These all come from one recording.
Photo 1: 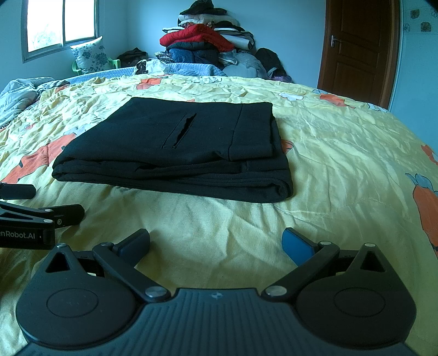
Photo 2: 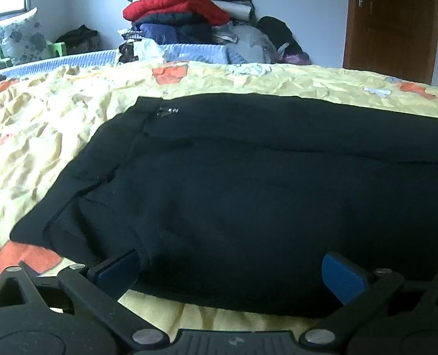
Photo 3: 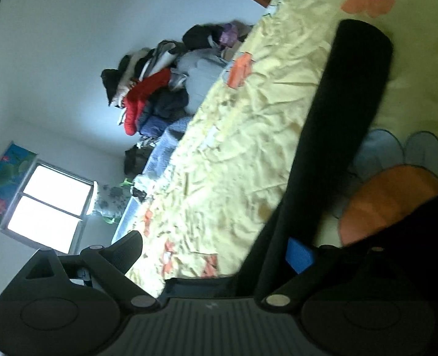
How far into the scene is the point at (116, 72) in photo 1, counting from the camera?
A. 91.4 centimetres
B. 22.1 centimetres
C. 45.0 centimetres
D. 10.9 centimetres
A
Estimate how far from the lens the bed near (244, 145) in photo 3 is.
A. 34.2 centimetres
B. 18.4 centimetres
A
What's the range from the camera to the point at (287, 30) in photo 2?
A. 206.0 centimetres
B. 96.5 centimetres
A
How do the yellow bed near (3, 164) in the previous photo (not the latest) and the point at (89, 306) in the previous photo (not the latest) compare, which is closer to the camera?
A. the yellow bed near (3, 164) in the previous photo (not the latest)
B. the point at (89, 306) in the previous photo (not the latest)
B
